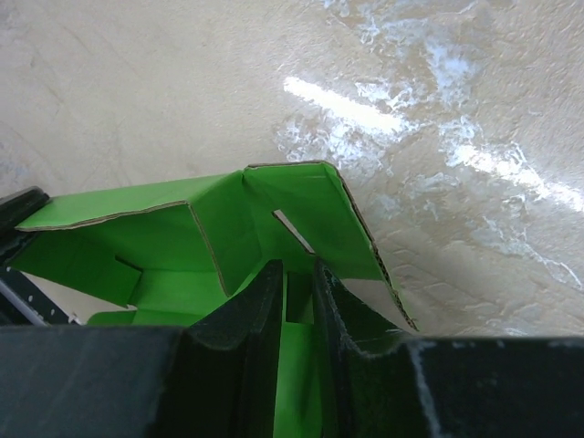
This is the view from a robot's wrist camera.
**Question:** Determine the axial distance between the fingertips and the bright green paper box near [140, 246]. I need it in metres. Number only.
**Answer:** 0.019

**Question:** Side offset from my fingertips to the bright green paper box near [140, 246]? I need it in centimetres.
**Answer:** left 7.4

